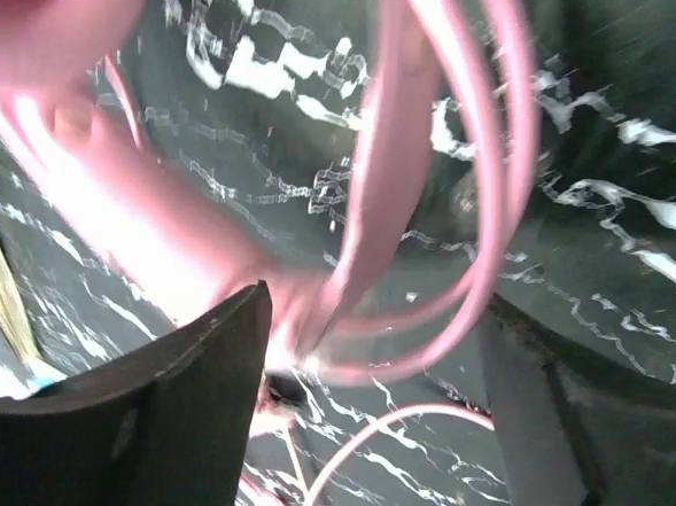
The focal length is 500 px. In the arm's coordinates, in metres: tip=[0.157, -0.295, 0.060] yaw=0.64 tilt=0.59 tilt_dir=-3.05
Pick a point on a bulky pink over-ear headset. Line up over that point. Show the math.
Bulky pink over-ear headset: at (13, 18)
Spot straight below the gripper: (427, 230)
Gap right in the picture ≈ -0.106 m
Gap up in the picture ≈ 0.072 m
Picture right, in the arm's axes = (cos(yaw), sin(yaw)) = (cos(0.64), sin(0.64)) = (0.802, 0.597)
Picture up, in the arm's axes = (-sin(yaw), cos(yaw)) = (-0.597, 0.802)
Move = gap right × picture right + gap up × picture up = -0.106 × (0.802, 0.597) + 0.072 × (-0.597, 0.802) = (-0.128, -0.006) m
New position = tip + move = (0.157, -0.295) + (-0.128, -0.006) = (0.029, -0.301) m
Length of the move = √((-0.128)² + (-0.006)²) = 0.128 m
Lined up already (within 0.02 m)? 0.128 ≥ 0.02, so no
